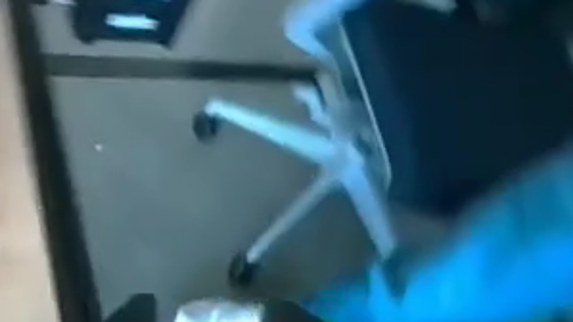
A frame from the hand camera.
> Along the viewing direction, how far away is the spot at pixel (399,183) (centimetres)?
104.0
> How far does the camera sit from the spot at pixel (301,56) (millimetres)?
2022
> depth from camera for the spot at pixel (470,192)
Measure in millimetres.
1076
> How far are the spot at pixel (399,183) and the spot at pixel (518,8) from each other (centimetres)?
62.6
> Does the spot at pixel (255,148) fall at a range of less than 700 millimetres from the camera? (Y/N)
N.
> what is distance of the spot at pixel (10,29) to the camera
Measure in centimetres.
38.5
